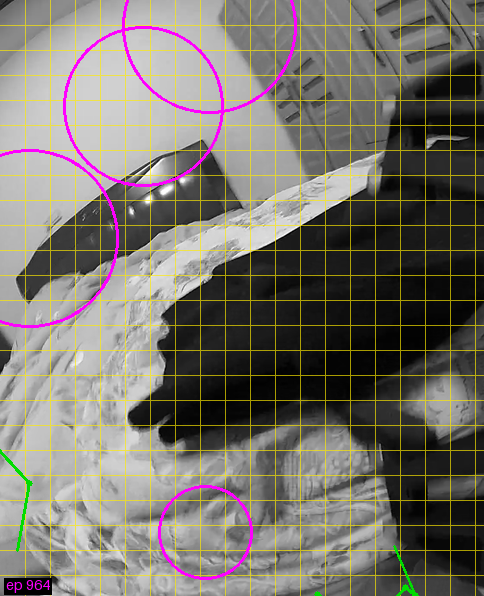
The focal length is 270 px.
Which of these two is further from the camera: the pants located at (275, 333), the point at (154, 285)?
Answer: The point at (154, 285).
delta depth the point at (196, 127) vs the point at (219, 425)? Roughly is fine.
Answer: 146 cm.
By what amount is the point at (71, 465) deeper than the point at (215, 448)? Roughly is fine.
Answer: 9 cm.
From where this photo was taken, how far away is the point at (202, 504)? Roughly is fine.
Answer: 8 cm.
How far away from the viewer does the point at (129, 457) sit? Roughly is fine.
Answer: 10 cm.
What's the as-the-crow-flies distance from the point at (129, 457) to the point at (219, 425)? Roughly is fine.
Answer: 5 cm.
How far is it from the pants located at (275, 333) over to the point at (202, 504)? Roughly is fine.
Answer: 8 cm.
